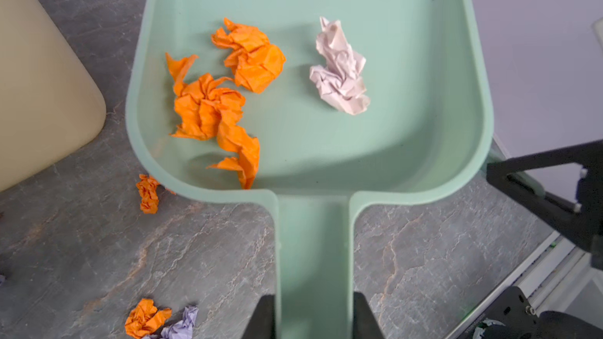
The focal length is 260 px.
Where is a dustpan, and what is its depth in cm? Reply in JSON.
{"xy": [406, 152], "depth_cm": 13.1}
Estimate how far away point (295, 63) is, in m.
0.138
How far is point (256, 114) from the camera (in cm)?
13.1
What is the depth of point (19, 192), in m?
0.296
